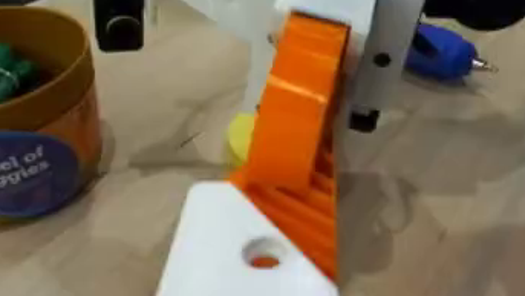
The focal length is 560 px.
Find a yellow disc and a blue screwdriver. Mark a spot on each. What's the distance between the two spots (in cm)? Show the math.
Yellow disc: pixel (236, 126), depth ≈ 44.0 cm
Blue screwdriver: pixel (443, 57), depth ≈ 51.2 cm
Gap in the image plane ≈ 18.8 cm
Depth gap = 51.2 - 44.0 = 7.2 cm
Total distance = √(gap in the image plane² + depth gap²) = √(18.8² + 7.2²) = 20.1 cm
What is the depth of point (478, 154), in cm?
44.8
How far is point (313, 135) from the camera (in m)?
0.16
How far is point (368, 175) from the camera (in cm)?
42.3
